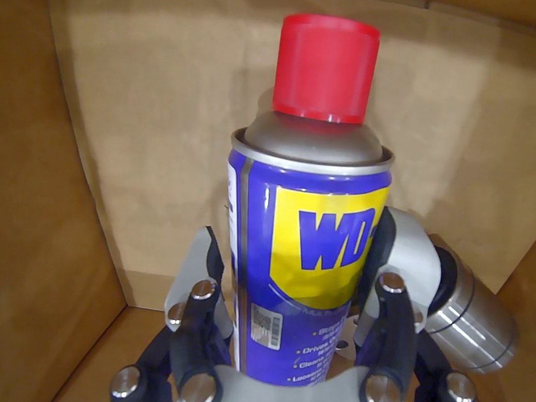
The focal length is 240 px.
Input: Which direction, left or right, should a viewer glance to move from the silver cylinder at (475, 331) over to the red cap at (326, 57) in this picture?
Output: left
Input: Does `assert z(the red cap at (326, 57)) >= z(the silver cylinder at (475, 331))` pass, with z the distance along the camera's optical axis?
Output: no
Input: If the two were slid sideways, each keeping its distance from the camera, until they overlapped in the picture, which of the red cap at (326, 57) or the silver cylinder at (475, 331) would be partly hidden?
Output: the silver cylinder
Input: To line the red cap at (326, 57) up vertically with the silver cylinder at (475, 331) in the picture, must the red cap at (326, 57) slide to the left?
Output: no
